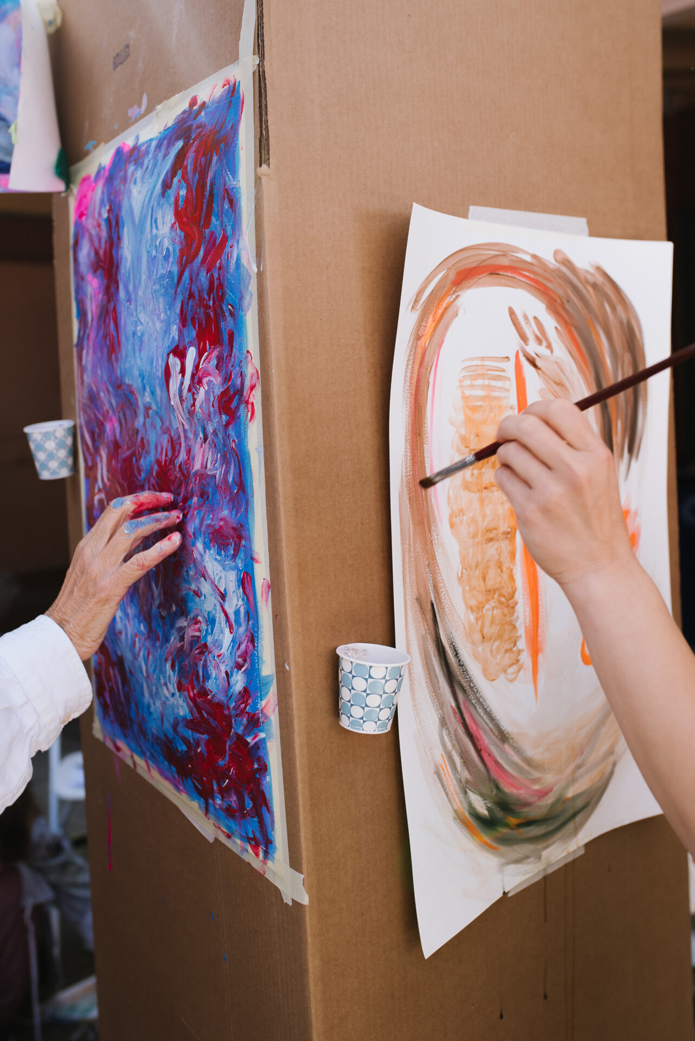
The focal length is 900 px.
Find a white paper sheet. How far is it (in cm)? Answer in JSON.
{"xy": [510, 628], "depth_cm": 70.6}
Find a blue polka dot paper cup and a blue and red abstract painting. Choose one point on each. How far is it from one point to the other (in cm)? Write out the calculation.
Blue polka dot paper cup: pixel (369, 686), depth ≈ 58.8 cm
Blue and red abstract painting: pixel (191, 453), depth ≈ 68.0 cm
Difference across the image ≈ 20.7 cm
Depth difference = 68.0 - 58.8 = 9.2 cm
Total distance = √(difference across the image² + depth difference²) = √(20.7² + 9.2²) = 22.7 cm
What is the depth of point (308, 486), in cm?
60.6
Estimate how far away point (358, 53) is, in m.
0.609
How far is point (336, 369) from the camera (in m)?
0.613
